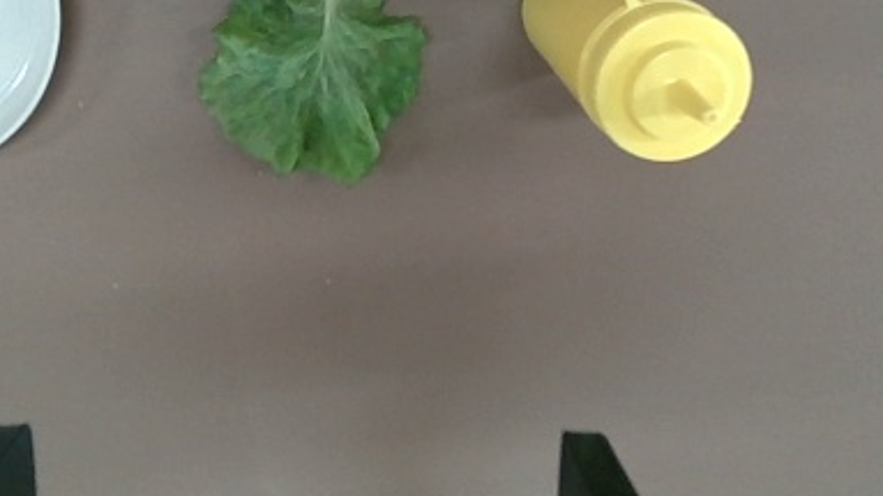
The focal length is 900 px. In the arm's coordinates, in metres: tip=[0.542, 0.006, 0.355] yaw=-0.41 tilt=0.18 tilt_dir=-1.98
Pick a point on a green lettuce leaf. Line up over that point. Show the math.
Green lettuce leaf: pixel (310, 77)
Going straight down, the gripper lands at: (339, 55)
Offset right in the picture ~ -0.016 m
Offset up in the picture ~ -0.013 m
Picture right, in the arm's axes = (cos(yaw), sin(yaw)) = (cos(-0.41), sin(-0.41)) = (0.917, -0.399)
Picture up, in the arm's axes = (-sin(yaw), cos(yaw)) = (0.399, 0.917)
Move = offset right * picture right + offset up * picture up = -0.016 * (0.917, -0.399) + (-0.013) * (0.399, 0.917) = (-0.020, -0.006) m
Target = tip + move = (0.542, 0.006) + (-0.020, -0.006) = (0.522, 0.000) m
Distance to move = sqrt((-0.020)**2 + (-0.006)**2) = 0.021 m
Lined up already (within 0.02 m)? 0.021 >= 0.02, so no
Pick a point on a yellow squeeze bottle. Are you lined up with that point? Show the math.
Yellow squeeze bottle: pixel (660, 72)
Going straight down, the gripper lands at: (339, 55)
Offset right in the picture ~ 0.124 m
Offset up in the picture ~ 0.026 m
Picture right, in the arm's axes = (cos(yaw), sin(yaw)) = (cos(-0.41), sin(-0.41)) = (0.917, -0.399)
Picture up, in the arm's axes = (-sin(yaw), cos(yaw)) = (0.399, 0.917)
Move = offset right * picture right + offset up * picture up = 0.124 * (0.917, -0.399) + 0.026 * (0.399, 0.917) = (0.124, -0.026) m
Target = tip + move = (0.542, 0.006) + (0.124, -0.026) = (0.666, -0.020) m
Distance to move = sqrt(0.124**2 + (-0.026)**2) = 0.127 m
Lined up (within 0.02 m)? 0.127 >= 0.02, so no
